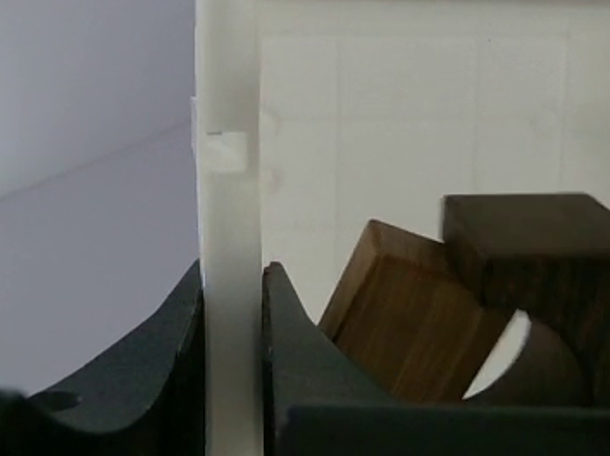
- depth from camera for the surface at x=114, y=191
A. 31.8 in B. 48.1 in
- A. 31.8 in
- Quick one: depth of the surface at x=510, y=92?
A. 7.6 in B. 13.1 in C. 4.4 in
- A. 7.6 in
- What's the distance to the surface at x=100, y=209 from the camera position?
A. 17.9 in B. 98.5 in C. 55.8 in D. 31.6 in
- D. 31.6 in
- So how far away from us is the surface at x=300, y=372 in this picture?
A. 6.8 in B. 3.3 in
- B. 3.3 in
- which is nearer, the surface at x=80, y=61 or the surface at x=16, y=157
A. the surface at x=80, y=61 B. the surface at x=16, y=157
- A. the surface at x=80, y=61
